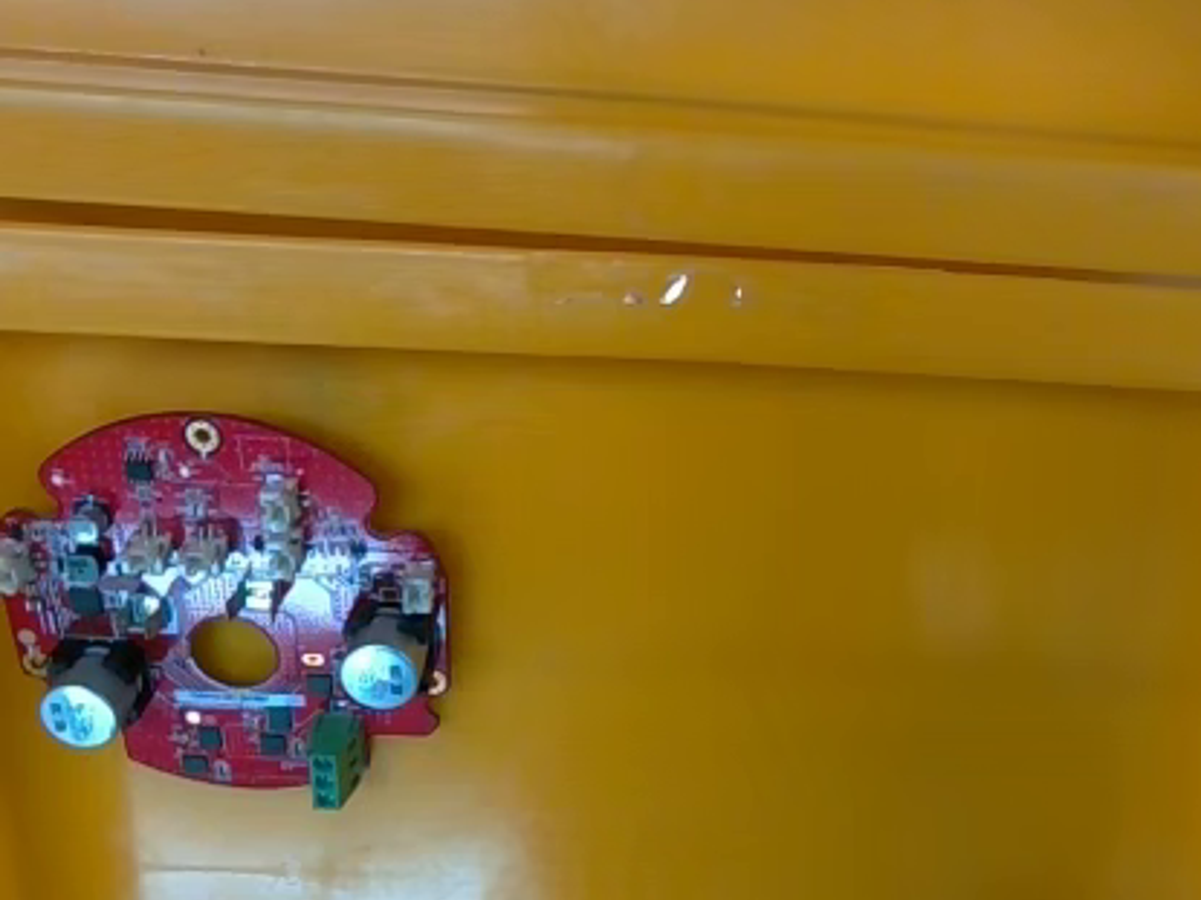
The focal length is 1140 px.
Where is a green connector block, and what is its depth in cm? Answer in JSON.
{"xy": [334, 748], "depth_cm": 24.1}
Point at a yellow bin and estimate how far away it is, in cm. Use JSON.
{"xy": [866, 348], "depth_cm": 16.6}
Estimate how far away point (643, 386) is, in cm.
23.0
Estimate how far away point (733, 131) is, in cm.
15.8
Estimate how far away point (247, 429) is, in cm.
21.7
